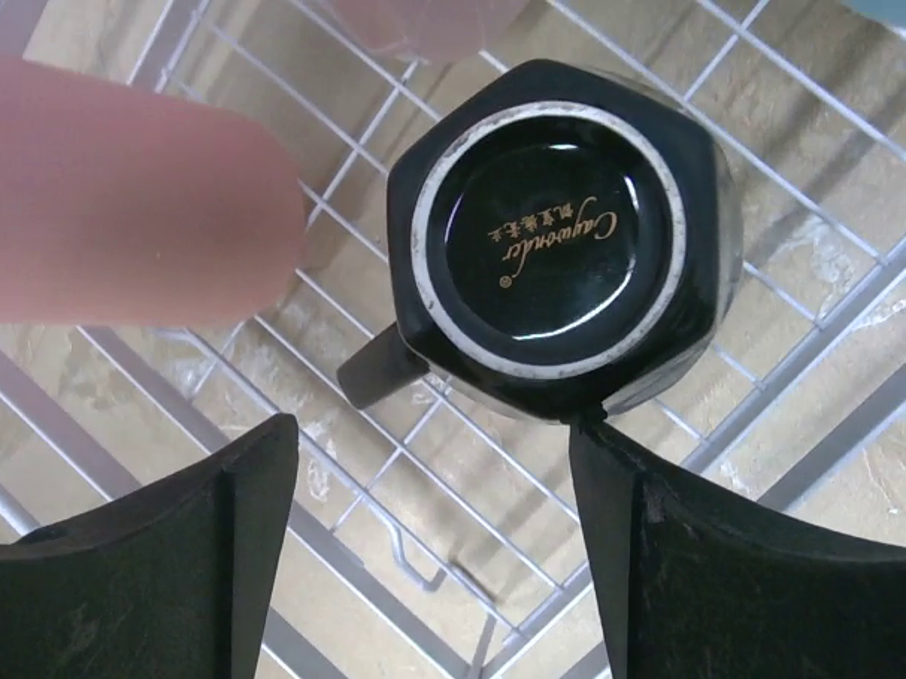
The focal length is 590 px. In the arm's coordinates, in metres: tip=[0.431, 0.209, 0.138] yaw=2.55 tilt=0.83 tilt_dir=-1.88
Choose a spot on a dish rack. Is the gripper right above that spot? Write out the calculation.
Dish rack: at (867, 297)
Spot straight below the gripper: (513, 375)
Offset right in the picture: about 0.118 m
Offset up in the picture: about 0.034 m
Picture right, in the arm's axes = (cos(yaw), sin(yaw)) = (cos(2.55), sin(2.55)) = (-0.830, 0.558)
Picture up, in the arm's axes = (-sin(yaw), cos(yaw)) = (-0.558, -0.830)
Move = offset right * picture right + offset up * picture up = 0.118 * (-0.830, 0.558) + 0.034 * (-0.558, -0.830) = (-0.117, 0.038) m
Target = tip + move = (0.431, 0.209) + (-0.117, 0.038) = (0.314, 0.247) m
Length of the move = sqrt((-0.117)^2 + 0.038^2) = 0.123 m
Lined up (within 0.02 m)? 0.123 >= 0.02, so no
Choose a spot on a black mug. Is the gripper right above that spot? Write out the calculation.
Black mug: at (566, 235)
Spot straight below the gripper: (513, 375)
Offset right in the picture: about 0.035 m
Offset up in the picture: about 0.044 m
Picture right, in the arm's axes = (cos(yaw), sin(yaw)) = (cos(2.55), sin(2.55)) = (-0.830, 0.558)
Picture up, in the arm's axes = (-sin(yaw), cos(yaw)) = (-0.558, -0.830)
Move = offset right * picture right + offset up * picture up = 0.035 * (-0.830, 0.558) + 0.044 * (-0.558, -0.830) = (-0.054, -0.017) m
Target = tip + move = (0.431, 0.209) + (-0.054, -0.017) = (0.377, 0.192) m
Length of the move = sqrt((-0.054)^2 + (-0.017)^2) = 0.057 m
Lined up (within 0.02 m)? 0.057 >= 0.02, so no
